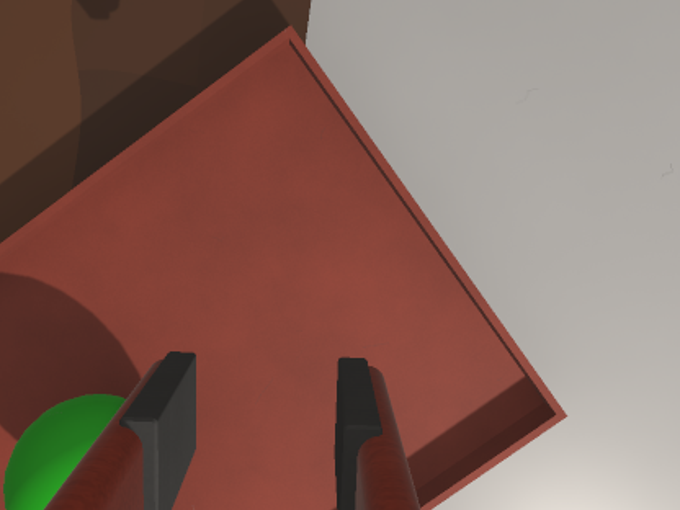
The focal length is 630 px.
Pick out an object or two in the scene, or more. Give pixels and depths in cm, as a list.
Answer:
- tray [120, 285]: 23.9 cm

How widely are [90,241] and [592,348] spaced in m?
0.203

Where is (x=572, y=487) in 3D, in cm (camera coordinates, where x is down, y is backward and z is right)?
(9.6, -26.8, 9.6)

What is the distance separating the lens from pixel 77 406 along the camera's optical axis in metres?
0.211

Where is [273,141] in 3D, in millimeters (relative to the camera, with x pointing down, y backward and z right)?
(-43, -235, -25)

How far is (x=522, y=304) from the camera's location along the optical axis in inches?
10.07

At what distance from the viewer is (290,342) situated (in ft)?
0.809

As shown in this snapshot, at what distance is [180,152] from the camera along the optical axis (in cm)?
23.4

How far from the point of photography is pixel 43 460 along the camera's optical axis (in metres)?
0.196

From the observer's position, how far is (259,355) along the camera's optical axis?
0.809 feet

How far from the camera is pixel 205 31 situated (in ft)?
0.757

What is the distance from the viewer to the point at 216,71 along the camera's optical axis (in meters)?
0.233
